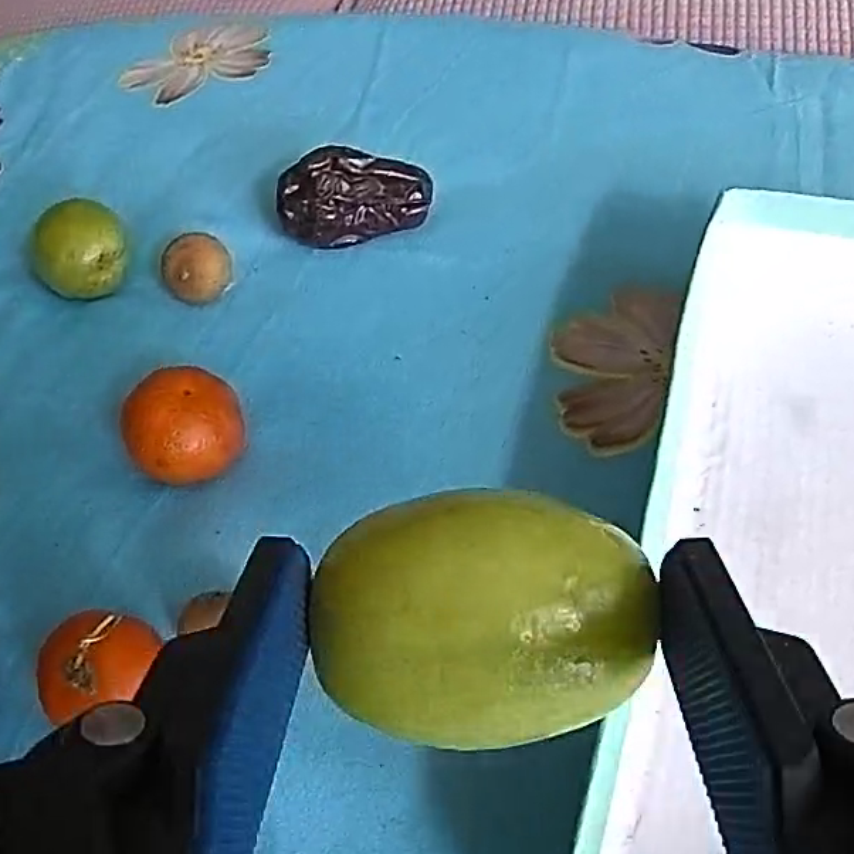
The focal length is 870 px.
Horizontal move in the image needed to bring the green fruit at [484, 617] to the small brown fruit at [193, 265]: left.
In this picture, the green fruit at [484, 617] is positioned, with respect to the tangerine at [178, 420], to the right.
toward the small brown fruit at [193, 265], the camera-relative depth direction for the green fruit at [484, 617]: farther
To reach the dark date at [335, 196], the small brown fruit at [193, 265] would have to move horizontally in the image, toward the right.
